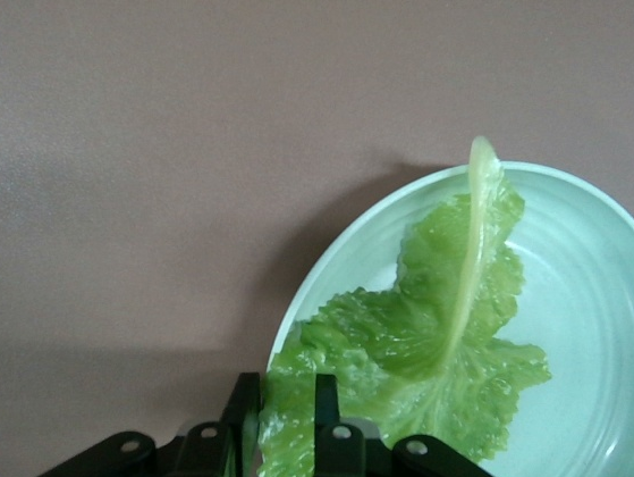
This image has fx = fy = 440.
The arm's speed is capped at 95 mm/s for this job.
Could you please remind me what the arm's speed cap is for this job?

95 mm/s

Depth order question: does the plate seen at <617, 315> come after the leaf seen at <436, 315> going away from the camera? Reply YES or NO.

YES.

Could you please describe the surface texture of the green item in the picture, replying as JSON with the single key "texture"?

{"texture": "crinkled and ruffled"}

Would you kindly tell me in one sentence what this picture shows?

A green lettuce leaf lies in a pale round dish on a brownish surface, with two black gripper fingers at the bottom of the view.

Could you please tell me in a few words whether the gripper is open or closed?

Open, with a gap between fingers.

